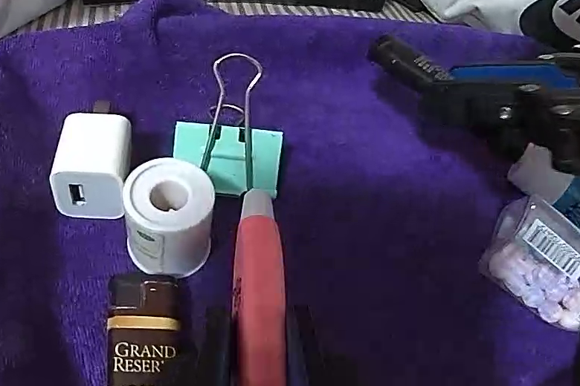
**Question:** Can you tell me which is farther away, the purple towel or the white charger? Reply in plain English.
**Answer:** The purple towel is more distant.

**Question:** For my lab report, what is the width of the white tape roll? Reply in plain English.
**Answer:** About 2.7 cm across.

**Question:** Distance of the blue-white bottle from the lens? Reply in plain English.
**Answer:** Roughly 18.1 cm from the viewpoint.

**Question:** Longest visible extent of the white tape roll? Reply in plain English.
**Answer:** 3.9 cm.

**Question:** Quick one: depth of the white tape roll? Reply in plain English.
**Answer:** Roughly 13.5 cm.

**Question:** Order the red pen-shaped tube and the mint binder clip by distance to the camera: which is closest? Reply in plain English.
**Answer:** Closer: the red pen-shaped tube

